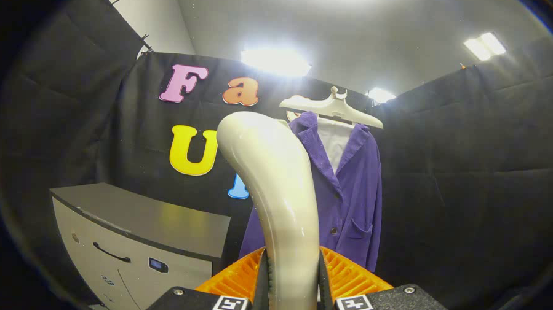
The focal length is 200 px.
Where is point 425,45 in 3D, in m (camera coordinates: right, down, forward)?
(1.648, -1.478, 1.467)

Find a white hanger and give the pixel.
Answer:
(334, 107)

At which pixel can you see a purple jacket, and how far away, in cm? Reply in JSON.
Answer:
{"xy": [352, 196], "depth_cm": 54.7}

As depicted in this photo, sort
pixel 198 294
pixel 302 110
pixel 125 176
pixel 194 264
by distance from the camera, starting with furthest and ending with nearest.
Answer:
1. pixel 125 176
2. pixel 302 110
3. pixel 194 264
4. pixel 198 294

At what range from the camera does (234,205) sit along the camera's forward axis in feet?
3.371

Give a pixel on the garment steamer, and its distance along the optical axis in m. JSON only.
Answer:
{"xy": [278, 190], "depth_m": 0.123}

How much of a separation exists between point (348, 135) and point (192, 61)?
3.623 ft

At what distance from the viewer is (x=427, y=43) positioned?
4.672ft

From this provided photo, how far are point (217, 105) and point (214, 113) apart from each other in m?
0.059

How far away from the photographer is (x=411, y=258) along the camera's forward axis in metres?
0.646

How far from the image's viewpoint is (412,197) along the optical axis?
0.793 metres

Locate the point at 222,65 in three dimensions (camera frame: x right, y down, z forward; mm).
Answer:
(-351, -652, 1143)

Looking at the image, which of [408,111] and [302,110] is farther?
[408,111]

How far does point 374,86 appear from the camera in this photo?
9.400ft

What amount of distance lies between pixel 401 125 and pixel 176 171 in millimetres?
1304

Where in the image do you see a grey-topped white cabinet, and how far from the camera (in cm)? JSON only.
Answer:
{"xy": [140, 239], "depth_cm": 32.0}

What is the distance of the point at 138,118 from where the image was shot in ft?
3.103

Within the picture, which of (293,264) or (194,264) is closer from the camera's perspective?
(293,264)

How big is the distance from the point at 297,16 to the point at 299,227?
2272mm

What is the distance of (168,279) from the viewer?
304 millimetres

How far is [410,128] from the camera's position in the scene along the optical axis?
0.935 metres
